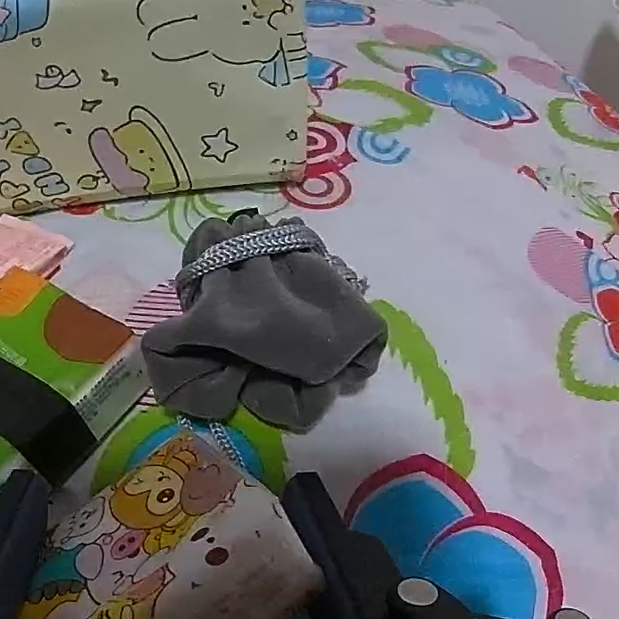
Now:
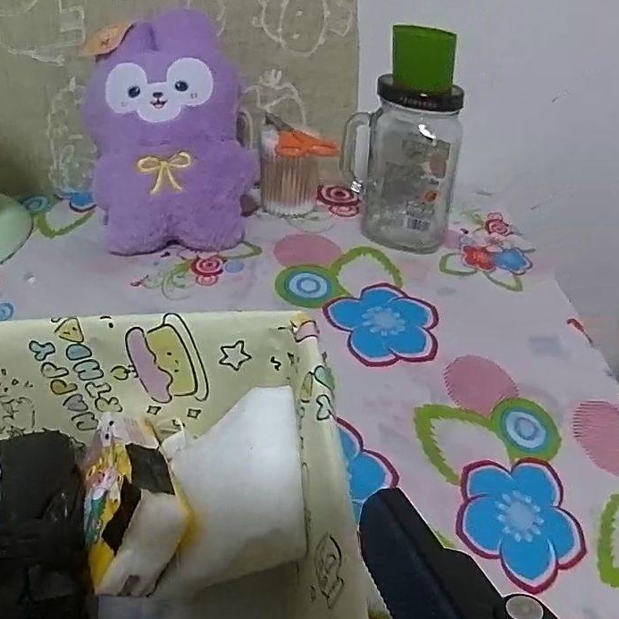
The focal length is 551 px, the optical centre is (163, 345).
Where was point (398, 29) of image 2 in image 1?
out of view
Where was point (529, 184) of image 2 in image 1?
out of view
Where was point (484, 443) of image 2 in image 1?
[422, 59]
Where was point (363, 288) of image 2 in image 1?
[307, 0]
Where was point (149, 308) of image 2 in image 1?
hidden
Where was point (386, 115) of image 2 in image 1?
out of view
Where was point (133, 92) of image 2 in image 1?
out of view
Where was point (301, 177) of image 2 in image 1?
out of view
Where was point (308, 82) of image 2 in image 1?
out of view
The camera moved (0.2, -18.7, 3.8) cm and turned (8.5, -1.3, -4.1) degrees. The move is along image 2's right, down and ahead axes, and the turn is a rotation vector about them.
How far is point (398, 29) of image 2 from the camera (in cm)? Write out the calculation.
In image 1: out of view, so can't triangulate
Depth by eye ≈ 34.3 cm
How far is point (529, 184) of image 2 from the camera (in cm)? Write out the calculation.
In image 1: out of view, so can't triangulate
Depth by eye ≈ 50.7 cm
